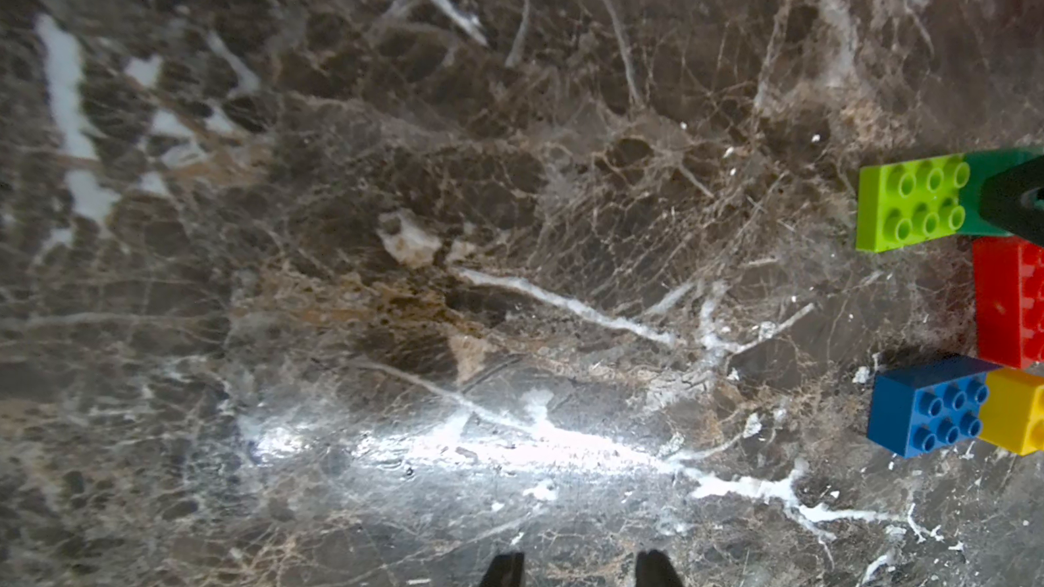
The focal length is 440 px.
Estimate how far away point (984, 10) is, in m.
0.184
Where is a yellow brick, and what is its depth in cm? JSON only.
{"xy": [1025, 401], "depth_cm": 19.6}
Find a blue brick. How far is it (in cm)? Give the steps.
Position in the image: (928, 401)
Endpoints: (870, 421), (986, 394)
Size in pixels = √((986 − 870)² + (421 − 394)²) = 119 px
Physical size ≈ 5.4 cm
Distance from the camera = focal length × physical size / size in pixels = 440 × 5.4 / 119 = 20.0 cm
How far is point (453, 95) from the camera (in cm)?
12.2
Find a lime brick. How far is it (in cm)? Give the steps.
Position in the image: (910, 212)
Endpoints: (907, 162), (918, 243)
Size in pixels = √((918 − 907)² + (243 − 162)²) = 82 px
Physical size ≈ 3.2 cm
Distance from the camera = focal length × physical size / size in pixels = 440 × 3.2 / 82 = 17.2 cm
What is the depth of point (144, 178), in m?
0.103
